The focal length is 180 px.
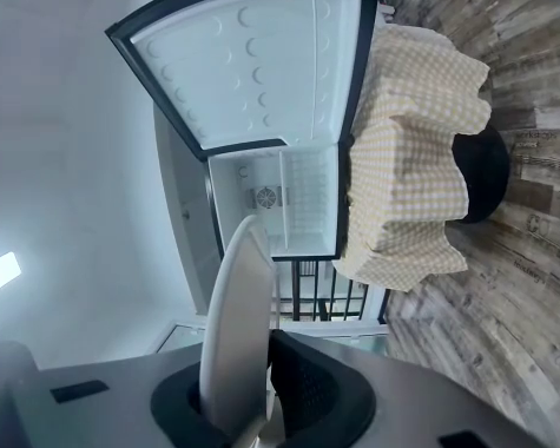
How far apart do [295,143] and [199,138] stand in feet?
0.862

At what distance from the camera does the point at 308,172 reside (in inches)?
29.34

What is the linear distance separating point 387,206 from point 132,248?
2.408m

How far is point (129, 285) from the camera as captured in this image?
6.068 ft

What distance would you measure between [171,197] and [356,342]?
231.4 cm

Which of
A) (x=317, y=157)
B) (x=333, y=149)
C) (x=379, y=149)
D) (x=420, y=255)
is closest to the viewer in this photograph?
(x=379, y=149)

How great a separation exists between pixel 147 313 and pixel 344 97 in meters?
2.624

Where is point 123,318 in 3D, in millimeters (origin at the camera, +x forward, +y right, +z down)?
(1549, -1942, 1136)

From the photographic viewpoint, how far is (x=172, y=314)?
5.811 feet

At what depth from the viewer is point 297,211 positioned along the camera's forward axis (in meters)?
0.798

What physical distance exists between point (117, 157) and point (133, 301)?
1.839m

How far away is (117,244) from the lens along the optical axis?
166.9 centimetres

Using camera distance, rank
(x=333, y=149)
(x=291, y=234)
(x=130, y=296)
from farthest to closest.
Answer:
(x=130, y=296), (x=291, y=234), (x=333, y=149)

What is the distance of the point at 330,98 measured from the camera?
0.361 meters

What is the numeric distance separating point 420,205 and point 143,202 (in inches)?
82.53

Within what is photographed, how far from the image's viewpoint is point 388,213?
0.342 metres

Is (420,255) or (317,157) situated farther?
(317,157)

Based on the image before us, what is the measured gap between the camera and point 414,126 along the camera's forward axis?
0.272 metres

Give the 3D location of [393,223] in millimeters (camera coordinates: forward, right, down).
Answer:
(356, 244, -6)

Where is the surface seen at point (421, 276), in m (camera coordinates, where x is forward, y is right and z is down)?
(0.501, 0.477, 0.162)

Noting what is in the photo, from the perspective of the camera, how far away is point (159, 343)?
1356 mm

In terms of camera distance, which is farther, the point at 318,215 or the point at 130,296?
the point at 130,296

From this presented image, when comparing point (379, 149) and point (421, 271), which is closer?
point (379, 149)
